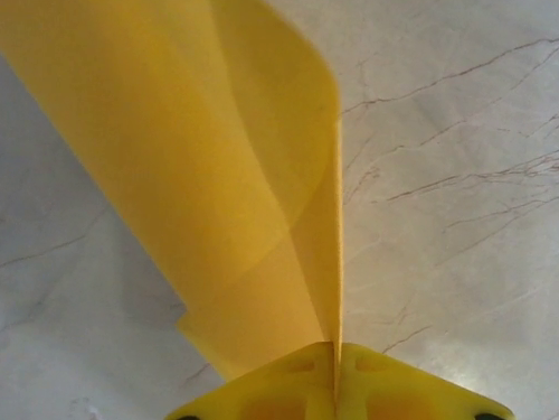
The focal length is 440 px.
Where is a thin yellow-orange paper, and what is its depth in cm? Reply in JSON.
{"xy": [189, 100], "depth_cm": 11.0}
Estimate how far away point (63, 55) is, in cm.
11.3
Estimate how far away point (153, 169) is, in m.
0.114
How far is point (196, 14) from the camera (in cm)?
10.8
